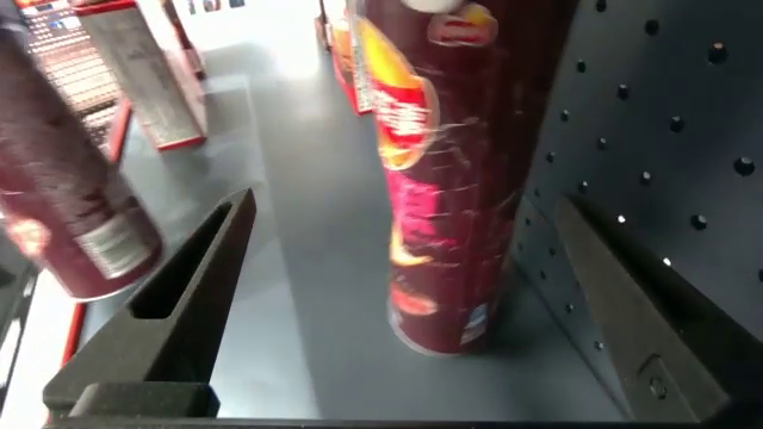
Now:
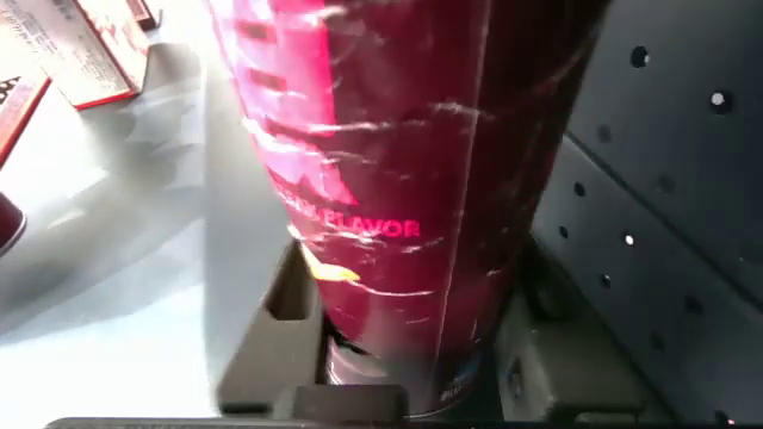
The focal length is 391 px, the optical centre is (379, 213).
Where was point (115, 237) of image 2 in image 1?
hidden
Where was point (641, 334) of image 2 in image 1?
[562, 304]
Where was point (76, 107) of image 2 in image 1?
[159, 148]
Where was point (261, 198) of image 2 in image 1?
[317, 223]
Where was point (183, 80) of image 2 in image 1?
[236, 128]
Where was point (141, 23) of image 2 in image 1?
[196, 75]
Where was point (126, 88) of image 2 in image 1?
[197, 134]
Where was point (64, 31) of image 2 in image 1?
[162, 98]
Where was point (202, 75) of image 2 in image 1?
[252, 124]
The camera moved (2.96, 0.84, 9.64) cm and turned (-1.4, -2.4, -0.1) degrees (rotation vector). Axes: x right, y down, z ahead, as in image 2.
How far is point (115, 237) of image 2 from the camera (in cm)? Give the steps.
In image 1: hidden, so can't triangulate
Depth by eye ≈ 21.2 cm
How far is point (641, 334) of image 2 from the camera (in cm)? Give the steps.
In image 1: (562, 304)
Lens distortion: small
With the camera's turn undone = (562, 304) rotated by (1.4, 2.4, 0.1) degrees = (581, 296)
Shift in x = 581 - 641 = -60 px
Pixels from centre = 581 - 379 = 202 px
Depth = (focal length × move right - pixels from centre × move ahead) / shift = (391 × 2.96 - 202 × 9.64) / (-60) = (1157.36 - 1947.28) / (-60) = -789.92 / (-60) = 13.2 cm
